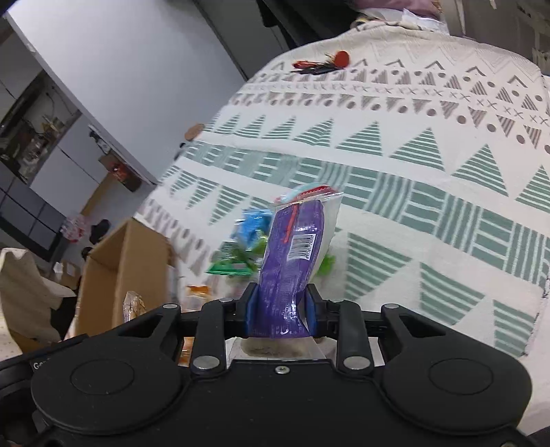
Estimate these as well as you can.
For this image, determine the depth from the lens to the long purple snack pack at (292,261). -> 14 centimetres
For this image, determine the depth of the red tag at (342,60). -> 47 centimetres
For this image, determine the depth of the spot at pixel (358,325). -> 8 centimetres
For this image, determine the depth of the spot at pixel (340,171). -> 32 centimetres
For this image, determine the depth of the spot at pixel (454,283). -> 19 centimetres
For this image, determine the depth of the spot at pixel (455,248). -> 20 centimetres
